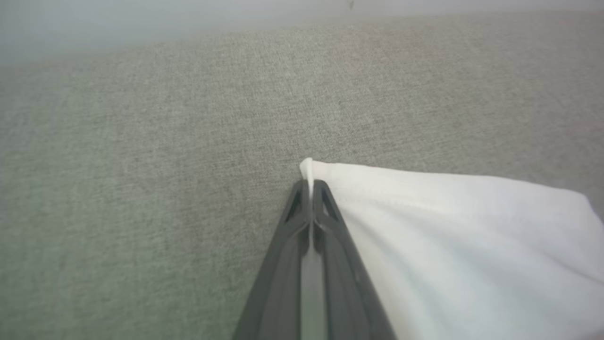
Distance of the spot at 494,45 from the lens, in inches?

Around 5.7 inches.

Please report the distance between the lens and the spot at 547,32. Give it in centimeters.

Around 15.6 centimeters.

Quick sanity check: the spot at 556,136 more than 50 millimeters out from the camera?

Yes.

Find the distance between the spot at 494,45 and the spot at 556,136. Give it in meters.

Around 0.074 meters.

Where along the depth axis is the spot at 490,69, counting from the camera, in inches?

Around 5.2 inches.

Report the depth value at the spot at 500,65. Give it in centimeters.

Around 13.5 centimeters.

